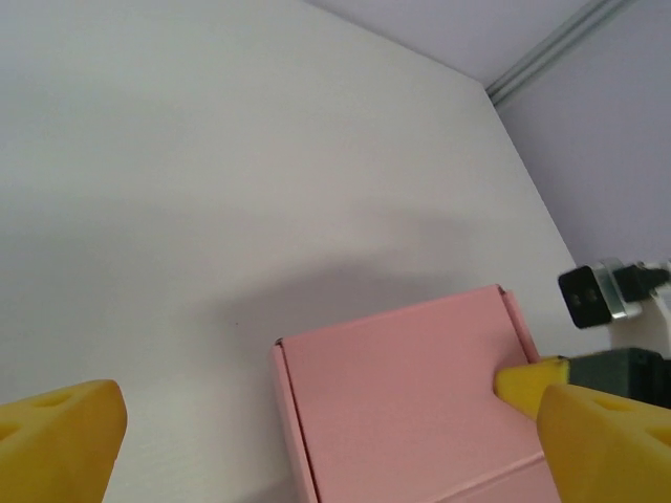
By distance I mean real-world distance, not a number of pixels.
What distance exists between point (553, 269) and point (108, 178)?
58.6 centimetres

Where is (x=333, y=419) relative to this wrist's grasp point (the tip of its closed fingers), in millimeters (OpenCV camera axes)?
(-1, 50, 114)

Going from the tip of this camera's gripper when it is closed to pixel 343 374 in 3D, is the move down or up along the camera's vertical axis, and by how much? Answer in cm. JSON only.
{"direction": "down", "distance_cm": 3.1}

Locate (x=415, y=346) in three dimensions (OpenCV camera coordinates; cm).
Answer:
(4.8, 5.4, 23.5)

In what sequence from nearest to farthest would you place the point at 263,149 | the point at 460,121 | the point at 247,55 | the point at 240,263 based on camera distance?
the point at 240,263 < the point at 263,149 < the point at 247,55 < the point at 460,121

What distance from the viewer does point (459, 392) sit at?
0.23 meters

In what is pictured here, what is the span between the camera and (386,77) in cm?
54.2

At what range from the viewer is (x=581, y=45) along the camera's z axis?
700 mm

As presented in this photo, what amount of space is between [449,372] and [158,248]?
7.47 inches

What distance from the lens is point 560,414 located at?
86 mm

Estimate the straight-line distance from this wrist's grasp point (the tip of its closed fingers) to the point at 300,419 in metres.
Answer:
0.12

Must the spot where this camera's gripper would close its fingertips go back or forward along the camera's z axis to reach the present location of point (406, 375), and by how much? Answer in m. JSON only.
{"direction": "forward", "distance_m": 0.134}

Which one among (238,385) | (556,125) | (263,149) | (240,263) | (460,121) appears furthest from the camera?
(556,125)

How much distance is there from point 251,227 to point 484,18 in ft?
1.96

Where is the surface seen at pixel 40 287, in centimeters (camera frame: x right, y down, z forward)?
(-14.9, 1.8, 20.8)

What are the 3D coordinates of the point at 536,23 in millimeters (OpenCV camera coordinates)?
(350, -391, 698)

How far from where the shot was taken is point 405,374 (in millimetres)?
227

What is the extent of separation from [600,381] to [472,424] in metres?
0.07

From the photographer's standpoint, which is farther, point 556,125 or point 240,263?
point 556,125

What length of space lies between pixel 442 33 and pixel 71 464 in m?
0.75

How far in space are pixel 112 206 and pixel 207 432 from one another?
0.14m

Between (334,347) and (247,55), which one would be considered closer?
(334,347)

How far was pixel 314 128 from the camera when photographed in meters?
0.40

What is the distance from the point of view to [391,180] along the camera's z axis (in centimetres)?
44.3

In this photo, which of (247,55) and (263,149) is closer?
(263,149)

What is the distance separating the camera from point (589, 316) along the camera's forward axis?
0.27 m

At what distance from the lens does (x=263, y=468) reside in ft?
0.78
